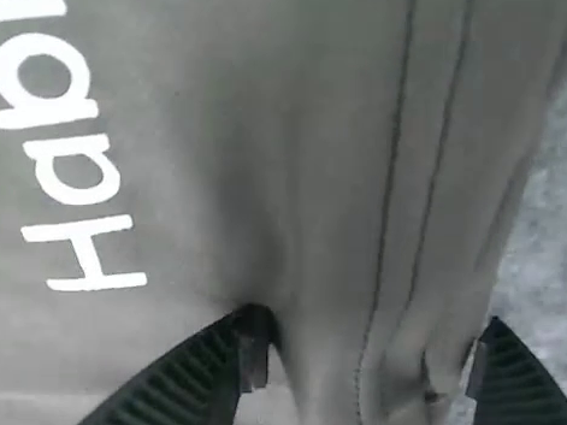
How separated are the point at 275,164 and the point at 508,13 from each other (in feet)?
0.14

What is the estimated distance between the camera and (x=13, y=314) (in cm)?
11.3

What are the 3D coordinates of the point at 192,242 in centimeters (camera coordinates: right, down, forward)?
(-1.7, 0.6, 10.3)

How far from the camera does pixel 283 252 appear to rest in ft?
0.34

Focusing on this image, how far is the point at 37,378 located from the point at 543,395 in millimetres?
106

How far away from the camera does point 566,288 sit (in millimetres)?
107

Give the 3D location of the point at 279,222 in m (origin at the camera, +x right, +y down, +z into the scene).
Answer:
(-0.001, 0.002, 0.100)

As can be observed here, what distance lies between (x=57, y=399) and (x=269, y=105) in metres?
0.09

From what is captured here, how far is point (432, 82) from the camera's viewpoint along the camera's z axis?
80mm

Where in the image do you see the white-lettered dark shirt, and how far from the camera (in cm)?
(267, 161), 9.3 cm

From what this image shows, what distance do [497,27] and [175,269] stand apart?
70 mm

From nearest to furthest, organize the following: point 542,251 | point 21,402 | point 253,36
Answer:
point 253,36, point 542,251, point 21,402

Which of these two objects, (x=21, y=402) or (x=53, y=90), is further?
(x=21, y=402)

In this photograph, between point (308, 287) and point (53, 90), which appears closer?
point (53, 90)

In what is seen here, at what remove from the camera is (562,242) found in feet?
0.33

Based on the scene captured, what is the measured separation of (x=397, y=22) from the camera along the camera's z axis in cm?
7.6

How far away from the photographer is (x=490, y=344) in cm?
10.5

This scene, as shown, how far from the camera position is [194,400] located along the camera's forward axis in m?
0.10
